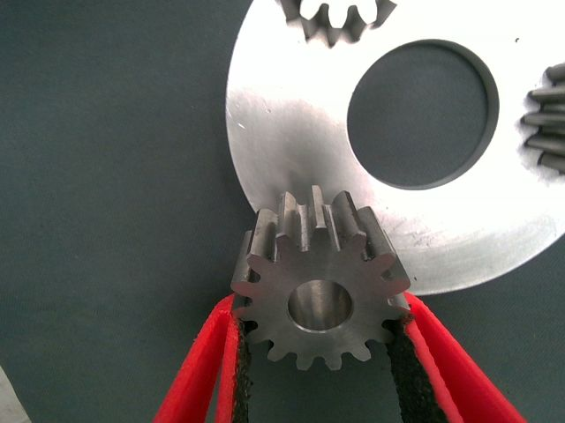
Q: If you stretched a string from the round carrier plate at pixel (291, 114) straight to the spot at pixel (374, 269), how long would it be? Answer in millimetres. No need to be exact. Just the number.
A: 68
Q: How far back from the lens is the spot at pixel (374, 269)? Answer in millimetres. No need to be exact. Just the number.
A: 74
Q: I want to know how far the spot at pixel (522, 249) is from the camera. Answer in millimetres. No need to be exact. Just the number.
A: 127
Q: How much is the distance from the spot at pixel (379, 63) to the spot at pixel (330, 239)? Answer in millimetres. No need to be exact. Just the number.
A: 77
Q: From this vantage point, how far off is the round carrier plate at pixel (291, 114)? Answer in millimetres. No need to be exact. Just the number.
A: 120
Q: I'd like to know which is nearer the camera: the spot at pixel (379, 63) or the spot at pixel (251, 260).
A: spot at pixel (251, 260)
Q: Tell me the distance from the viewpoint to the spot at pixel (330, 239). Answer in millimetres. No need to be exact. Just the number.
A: 72
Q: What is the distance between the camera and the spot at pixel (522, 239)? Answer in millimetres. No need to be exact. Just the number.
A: 126
